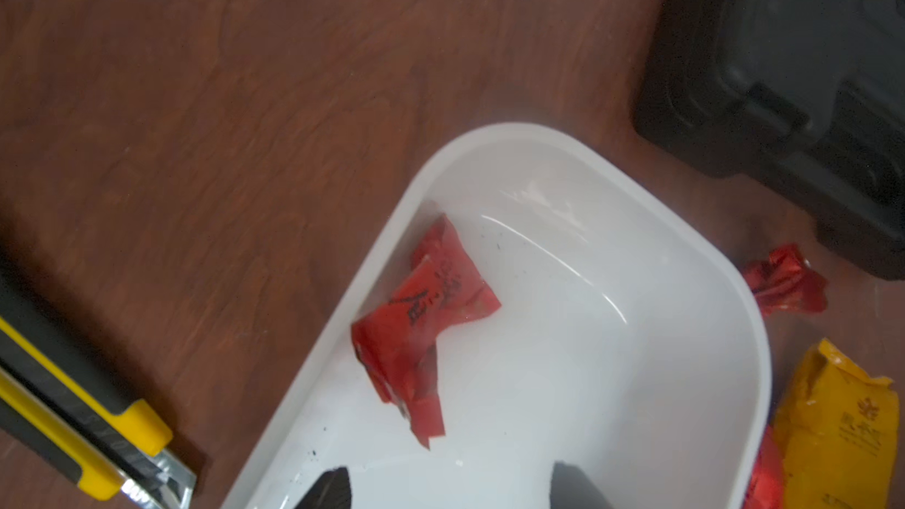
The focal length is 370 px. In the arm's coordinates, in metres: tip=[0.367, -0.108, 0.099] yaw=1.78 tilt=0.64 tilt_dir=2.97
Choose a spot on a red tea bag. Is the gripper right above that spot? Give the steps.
Red tea bag: at (785, 285)
Where the gripper would land: (423, 428)
Error right in the picture ≈ 0.216 m
Error up in the picture ≈ 0.055 m
Picture right, in the arm's axes = (cos(yaw), sin(yaw)) = (cos(1.78), sin(1.78)) = (-0.208, 0.978)
Picture up, in the arm's axes = (-sin(yaw), cos(yaw)) = (-0.978, -0.208)
Move = error right * picture right + error up * picture up = 0.216 * (-0.208, 0.978) + 0.055 * (-0.978, -0.208) = (-0.099, 0.200) m
Goal = tip + move = (0.367, -0.108) + (-0.099, 0.200) = (0.268, 0.092) m
Length of the move = sqrt((-0.099)^2 + 0.200^2) = 0.223 m
Lined up (within 0.02 m)? 0.223 >= 0.02, so no
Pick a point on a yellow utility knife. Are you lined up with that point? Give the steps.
Yellow utility knife: at (86, 431)
Where the gripper would land: (423, 428)
Error right in the picture ≈ -0.125 m
Error up in the picture ≈ -0.003 m
Picture right, in the arm's axes = (cos(yaw), sin(yaw)) = (cos(1.78), sin(1.78)) = (-0.208, 0.978)
Picture up, in the arm's axes = (-sin(yaw), cos(yaw)) = (-0.978, -0.208)
Move = error right * picture right + error up * picture up = -0.125 * (-0.208, 0.978) + (-0.003) * (-0.978, -0.208) = (0.029, -0.122) m
Goal = tip + move = (0.367, -0.108) + (0.029, -0.122) = (0.396, -0.230) m
Length of the move = sqrt(0.029^2 + (-0.122)^2) = 0.125 m
Lined up (within 0.02 m)? 0.125 >= 0.02, so no
